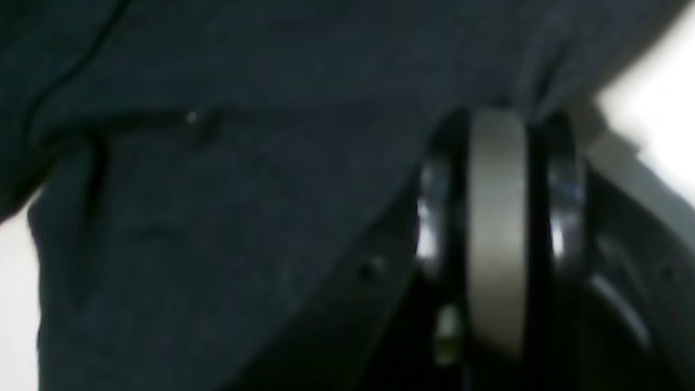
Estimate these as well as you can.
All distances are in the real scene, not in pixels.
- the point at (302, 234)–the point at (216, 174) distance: 2.9 centimeters
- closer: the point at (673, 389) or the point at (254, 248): The point at (673, 389)
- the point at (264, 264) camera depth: 17.3 centimeters
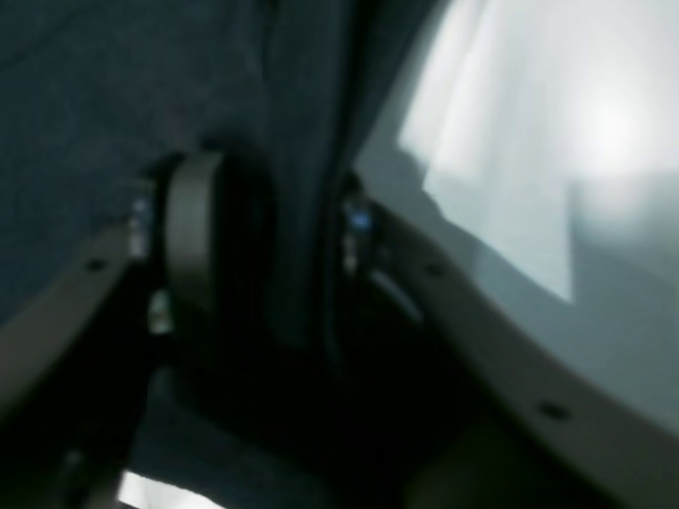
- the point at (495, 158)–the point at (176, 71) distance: 7.4 centimeters
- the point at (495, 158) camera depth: 10.0 centimeters
